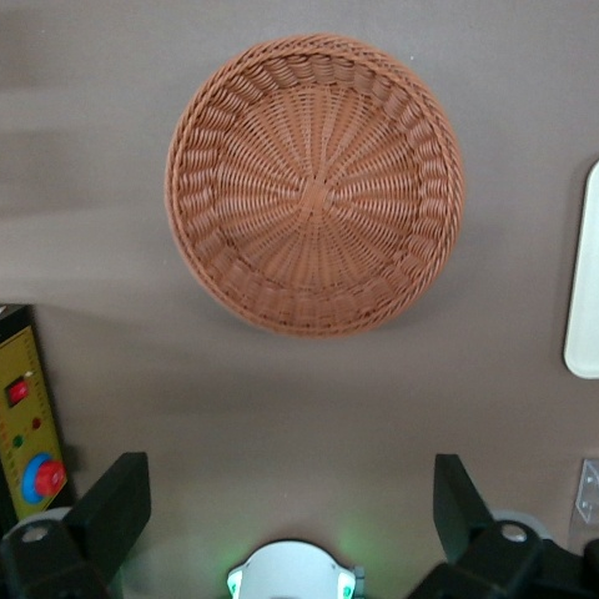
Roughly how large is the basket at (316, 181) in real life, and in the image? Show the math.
Real span ≈ 28.9 cm
Edge pixels: (314, 35), (314, 336)
Span in pixels = 336 − 35 = 301 px
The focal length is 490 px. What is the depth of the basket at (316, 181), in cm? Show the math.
Distance from the camera = focal length × real span ÷ span in pixels = 490 × 28.9 ÷ 301 = 47.0 cm
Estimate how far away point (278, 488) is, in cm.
66.7
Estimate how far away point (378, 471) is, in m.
0.65
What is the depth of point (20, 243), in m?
0.56
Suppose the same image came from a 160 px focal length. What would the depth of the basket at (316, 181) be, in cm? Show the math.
Distance from the camera = focal length × real span ÷ span in pixels = 160 × 28.9 ÷ 301 = 15.4 cm
